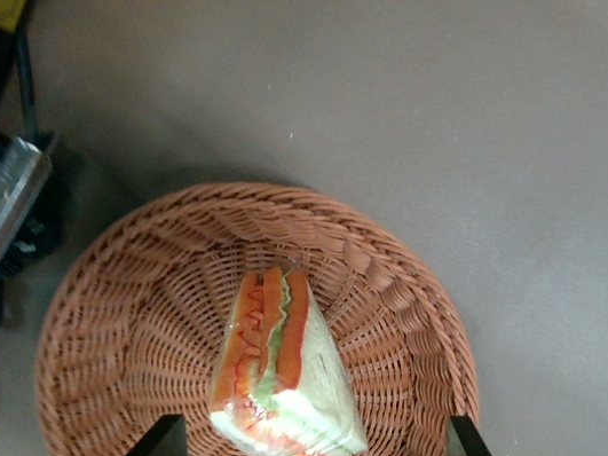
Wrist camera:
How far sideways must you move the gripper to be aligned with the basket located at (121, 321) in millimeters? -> left 154
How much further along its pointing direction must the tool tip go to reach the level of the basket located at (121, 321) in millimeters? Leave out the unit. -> 157
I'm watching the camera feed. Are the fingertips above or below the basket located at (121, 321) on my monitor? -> below
